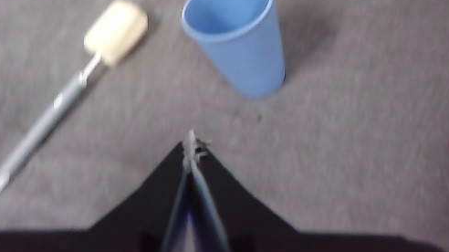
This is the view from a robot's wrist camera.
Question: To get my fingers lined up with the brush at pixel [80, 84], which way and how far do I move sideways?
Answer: 13.7 cm to the left

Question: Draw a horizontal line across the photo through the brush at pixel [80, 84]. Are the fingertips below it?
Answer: Yes

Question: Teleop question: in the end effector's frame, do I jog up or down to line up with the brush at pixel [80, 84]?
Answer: Down

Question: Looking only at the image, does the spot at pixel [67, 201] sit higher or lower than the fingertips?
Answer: Lower

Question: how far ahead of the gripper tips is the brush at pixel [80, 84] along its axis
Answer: Approx. 36.1 cm

